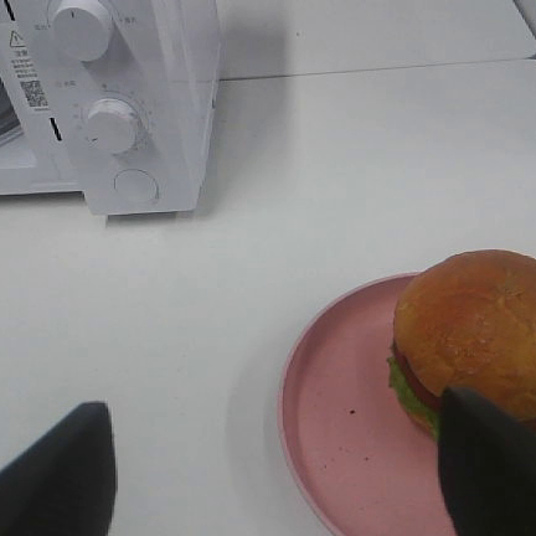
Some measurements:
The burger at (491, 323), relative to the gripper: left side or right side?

Confirmed: right.

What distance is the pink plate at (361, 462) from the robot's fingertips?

0.270 m away.

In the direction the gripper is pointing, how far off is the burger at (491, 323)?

0.184 m more.

